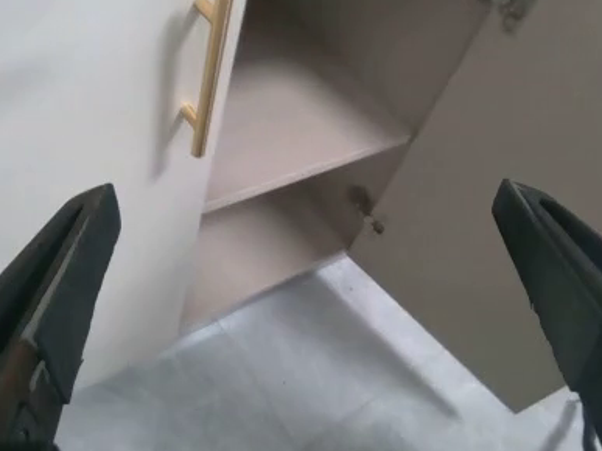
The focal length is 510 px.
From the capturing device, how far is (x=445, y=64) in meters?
0.69

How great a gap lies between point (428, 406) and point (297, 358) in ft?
0.88

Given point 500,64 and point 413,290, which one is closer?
point 500,64

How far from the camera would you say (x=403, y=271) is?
0.89 metres

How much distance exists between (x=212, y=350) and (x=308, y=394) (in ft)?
0.62

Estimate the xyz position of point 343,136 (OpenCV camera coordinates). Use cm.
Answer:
(5.9, -12.8, 73.3)

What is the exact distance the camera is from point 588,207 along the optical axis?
611 millimetres

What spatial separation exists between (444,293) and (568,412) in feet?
1.59

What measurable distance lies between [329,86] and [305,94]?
0.162 feet

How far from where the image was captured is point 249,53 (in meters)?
0.78

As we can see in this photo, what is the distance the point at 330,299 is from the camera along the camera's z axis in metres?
1.03

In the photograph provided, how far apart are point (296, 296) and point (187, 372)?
264mm

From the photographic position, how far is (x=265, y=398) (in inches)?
34.58

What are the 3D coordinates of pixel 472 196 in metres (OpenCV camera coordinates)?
(0.240, -0.041, 0.730)

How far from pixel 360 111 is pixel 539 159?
262mm

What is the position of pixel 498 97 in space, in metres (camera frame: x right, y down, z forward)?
(0.246, -0.161, 0.648)

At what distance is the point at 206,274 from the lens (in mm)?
846

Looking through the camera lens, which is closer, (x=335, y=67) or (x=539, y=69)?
(x=539, y=69)

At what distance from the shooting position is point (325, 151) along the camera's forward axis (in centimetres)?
70.2

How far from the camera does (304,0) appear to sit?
33.75 inches

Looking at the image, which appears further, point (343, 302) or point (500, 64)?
point (343, 302)
